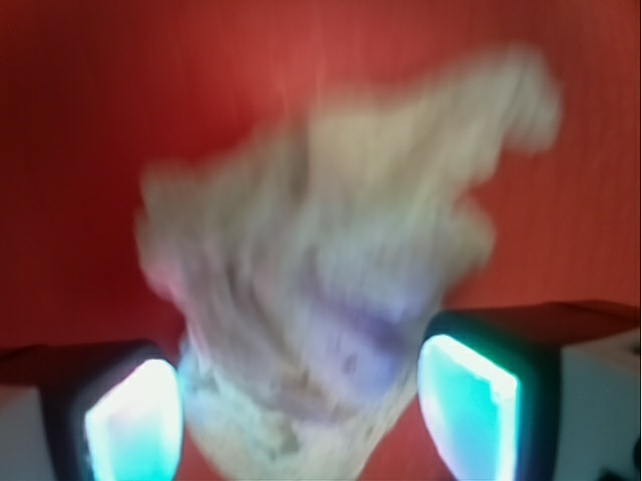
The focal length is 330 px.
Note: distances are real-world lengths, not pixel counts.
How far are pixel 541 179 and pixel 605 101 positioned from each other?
0.029 m

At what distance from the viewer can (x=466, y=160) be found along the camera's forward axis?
3.12 inches

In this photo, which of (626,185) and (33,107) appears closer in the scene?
(33,107)

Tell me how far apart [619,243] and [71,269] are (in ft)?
0.514

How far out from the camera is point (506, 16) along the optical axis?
0.227ft

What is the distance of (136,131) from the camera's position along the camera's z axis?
0.221 ft

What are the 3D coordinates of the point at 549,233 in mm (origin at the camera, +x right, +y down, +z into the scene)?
(70, -3, 90)

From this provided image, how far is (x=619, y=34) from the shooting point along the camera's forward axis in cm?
7.4

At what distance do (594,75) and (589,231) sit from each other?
4.4 cm

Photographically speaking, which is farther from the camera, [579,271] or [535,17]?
[579,271]

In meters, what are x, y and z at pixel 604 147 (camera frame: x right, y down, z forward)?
(0.084, -0.027, 0.084)

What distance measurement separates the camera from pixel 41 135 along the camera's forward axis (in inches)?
2.53

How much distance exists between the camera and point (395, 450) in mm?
106

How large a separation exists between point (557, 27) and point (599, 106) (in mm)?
25

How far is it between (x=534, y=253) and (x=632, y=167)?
41 millimetres

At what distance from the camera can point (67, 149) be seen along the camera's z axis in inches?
2.61

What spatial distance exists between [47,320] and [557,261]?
5.52 inches

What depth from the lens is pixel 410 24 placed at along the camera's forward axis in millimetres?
68

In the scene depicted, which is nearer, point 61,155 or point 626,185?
point 61,155

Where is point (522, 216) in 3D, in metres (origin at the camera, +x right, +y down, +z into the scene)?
(0.059, -0.008, 0.087)

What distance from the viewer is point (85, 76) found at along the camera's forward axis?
6.2 cm
